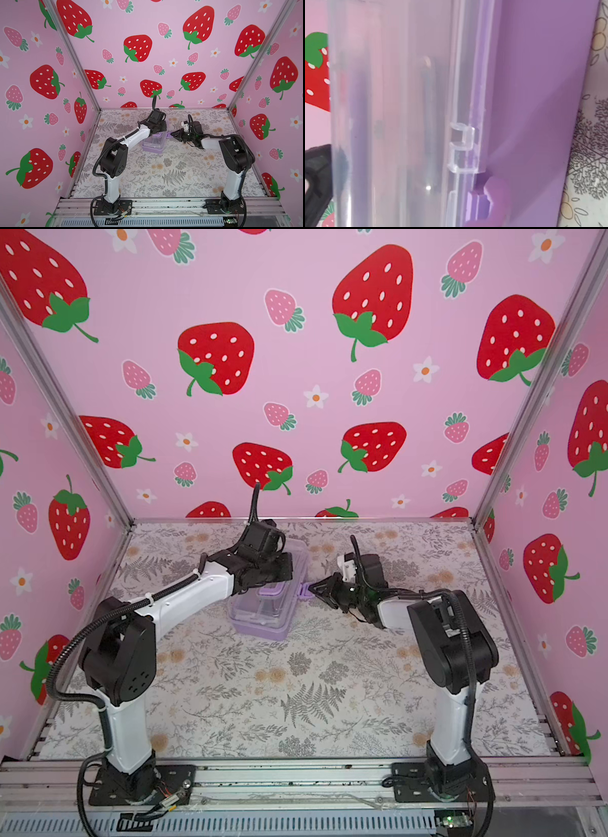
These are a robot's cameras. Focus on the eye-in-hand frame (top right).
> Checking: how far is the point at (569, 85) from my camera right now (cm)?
14.1
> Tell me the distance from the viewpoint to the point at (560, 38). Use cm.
13.1
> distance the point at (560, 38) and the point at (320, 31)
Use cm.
67.2
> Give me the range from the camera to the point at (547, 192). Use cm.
15.2
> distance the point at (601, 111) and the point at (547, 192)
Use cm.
5.4
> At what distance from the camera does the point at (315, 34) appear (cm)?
66.7
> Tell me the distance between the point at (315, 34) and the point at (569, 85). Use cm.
67.4
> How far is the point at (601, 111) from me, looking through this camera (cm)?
13.5
